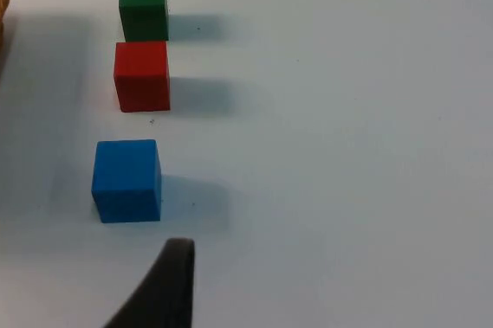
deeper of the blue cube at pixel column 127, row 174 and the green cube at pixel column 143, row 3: the green cube
